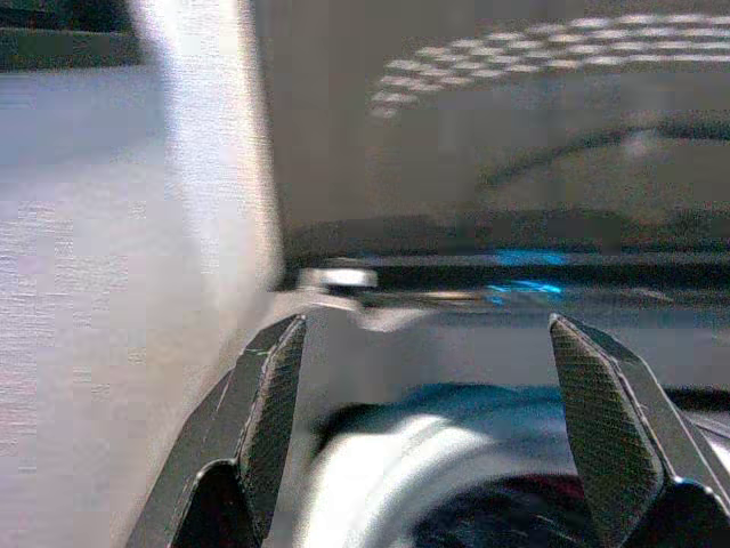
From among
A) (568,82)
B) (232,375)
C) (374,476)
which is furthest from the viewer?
(374,476)

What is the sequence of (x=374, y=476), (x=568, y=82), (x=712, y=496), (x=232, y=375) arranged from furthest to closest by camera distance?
(x=374, y=476)
(x=568, y=82)
(x=232, y=375)
(x=712, y=496)

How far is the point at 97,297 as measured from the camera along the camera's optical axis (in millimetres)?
396

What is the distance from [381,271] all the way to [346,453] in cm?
15.2

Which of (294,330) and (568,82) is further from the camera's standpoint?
(568,82)

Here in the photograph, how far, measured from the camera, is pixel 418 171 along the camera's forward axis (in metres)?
0.307

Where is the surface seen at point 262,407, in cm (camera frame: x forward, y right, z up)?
(7.9, -1.8, -2.3)

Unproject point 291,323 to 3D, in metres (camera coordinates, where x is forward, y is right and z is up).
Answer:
(0.104, -0.017, -0.011)

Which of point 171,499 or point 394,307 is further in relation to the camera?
point 394,307

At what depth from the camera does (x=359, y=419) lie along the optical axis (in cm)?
37.2

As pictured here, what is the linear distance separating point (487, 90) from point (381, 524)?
339mm

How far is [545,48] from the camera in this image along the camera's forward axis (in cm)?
27.8

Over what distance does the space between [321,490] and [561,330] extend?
31.3cm

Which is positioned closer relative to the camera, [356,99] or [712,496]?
[712,496]

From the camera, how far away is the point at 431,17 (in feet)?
0.902

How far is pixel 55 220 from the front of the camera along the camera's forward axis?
1.233 feet

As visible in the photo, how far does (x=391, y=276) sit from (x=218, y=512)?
280 mm

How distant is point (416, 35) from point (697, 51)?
0.162 meters

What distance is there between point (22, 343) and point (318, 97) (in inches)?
11.64

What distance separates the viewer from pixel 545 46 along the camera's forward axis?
0.912 ft

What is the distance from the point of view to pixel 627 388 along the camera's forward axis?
0.264 feet

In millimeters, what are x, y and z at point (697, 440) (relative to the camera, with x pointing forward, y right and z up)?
(72, 51, -26)

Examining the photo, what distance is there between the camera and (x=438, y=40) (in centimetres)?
28.0
